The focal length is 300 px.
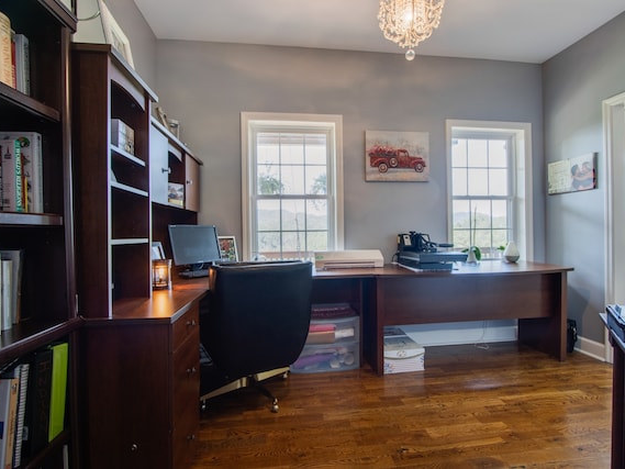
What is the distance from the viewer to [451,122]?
2891 millimetres

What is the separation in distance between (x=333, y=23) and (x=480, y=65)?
5.12ft

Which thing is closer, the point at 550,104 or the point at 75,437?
the point at 75,437

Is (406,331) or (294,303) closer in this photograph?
(294,303)

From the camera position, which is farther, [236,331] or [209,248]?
[209,248]

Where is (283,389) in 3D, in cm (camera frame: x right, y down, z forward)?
(-20, 110, 217)

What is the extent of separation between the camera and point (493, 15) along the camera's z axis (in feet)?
7.55

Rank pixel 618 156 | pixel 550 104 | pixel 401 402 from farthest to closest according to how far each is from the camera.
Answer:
pixel 550 104 → pixel 618 156 → pixel 401 402

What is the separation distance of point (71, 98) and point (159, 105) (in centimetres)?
162

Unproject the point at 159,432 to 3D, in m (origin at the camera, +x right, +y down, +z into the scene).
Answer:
(-0.57, 0.74, 1.17)

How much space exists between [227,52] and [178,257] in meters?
1.84

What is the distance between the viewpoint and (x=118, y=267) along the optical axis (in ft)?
5.16

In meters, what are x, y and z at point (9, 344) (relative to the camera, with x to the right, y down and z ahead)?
(-0.82, 0.30, 0.87)

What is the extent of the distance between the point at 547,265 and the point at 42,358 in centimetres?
330

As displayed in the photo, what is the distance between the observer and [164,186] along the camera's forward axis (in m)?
1.89

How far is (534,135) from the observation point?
117 inches

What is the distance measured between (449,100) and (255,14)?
189cm

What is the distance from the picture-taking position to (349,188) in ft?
9.24

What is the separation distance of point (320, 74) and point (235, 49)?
30.0 inches

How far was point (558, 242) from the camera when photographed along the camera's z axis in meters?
2.84

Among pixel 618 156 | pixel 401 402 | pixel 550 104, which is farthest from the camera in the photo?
pixel 550 104

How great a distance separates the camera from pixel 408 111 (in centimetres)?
286

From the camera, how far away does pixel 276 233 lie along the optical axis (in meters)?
2.87
